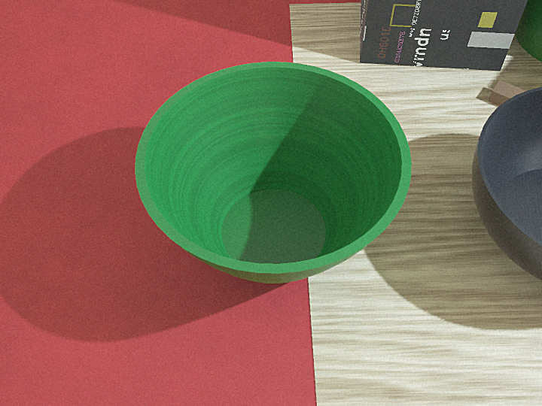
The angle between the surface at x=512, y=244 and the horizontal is 81 degrees.
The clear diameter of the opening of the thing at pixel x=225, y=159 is 12.3 cm.
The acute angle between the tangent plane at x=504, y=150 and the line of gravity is 32 degrees.
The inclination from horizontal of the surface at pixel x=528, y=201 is 0 degrees.
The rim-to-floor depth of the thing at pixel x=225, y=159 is 6.7 cm.
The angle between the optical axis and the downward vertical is 36 degrees.
